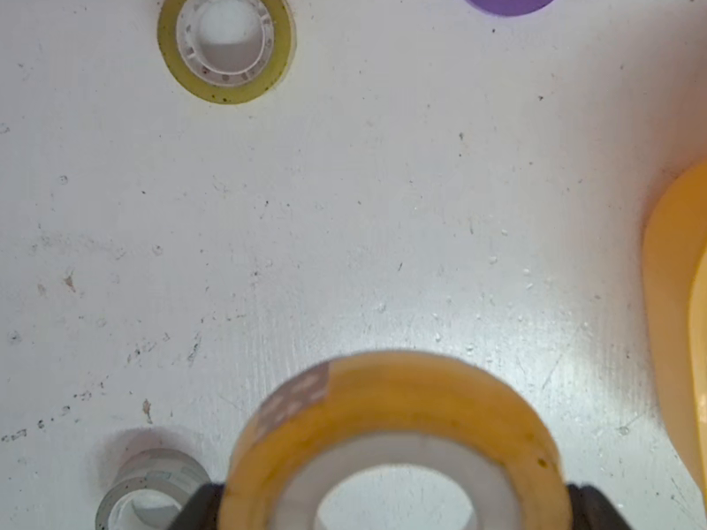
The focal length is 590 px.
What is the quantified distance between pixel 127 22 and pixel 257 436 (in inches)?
7.68

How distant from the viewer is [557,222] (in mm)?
251

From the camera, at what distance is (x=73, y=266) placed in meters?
0.261

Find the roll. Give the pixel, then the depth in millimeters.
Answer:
[394, 389], 85 millimeters

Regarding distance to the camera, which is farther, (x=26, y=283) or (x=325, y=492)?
(x=26, y=283)

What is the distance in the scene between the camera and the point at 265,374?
27.4cm

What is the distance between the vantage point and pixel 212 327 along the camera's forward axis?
10.56 inches

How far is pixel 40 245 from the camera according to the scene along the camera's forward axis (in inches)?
10.17

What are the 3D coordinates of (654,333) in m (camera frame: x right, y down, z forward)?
(0.128, 0.026, 0.249)

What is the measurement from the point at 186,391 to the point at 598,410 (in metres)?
0.187

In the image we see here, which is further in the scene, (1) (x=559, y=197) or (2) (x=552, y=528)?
(1) (x=559, y=197)

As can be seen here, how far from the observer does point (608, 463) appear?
28.5cm

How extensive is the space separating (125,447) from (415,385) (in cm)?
23.7

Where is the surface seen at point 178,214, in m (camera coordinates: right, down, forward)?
(-0.073, -0.022, 0.253)

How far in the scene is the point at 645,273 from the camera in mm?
244

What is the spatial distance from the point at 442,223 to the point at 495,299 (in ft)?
0.132

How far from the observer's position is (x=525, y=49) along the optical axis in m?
0.229

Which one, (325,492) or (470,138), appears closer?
(325,492)
